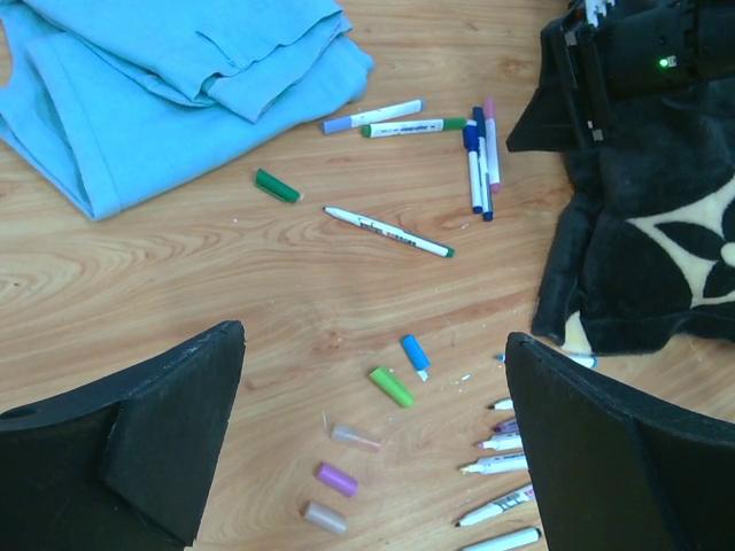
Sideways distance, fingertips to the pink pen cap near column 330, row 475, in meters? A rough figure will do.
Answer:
0.03 meters left
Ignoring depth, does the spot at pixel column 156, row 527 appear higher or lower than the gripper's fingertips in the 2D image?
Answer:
lower
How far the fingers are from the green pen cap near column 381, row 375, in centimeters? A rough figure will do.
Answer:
23 centimeters
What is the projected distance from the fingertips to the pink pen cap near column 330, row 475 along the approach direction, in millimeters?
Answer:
19 millimeters
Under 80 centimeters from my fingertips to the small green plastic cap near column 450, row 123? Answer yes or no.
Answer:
yes
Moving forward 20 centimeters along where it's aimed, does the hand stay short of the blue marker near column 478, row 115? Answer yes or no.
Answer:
yes
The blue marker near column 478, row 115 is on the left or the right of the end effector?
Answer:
right
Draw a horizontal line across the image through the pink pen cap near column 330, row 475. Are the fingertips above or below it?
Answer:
above
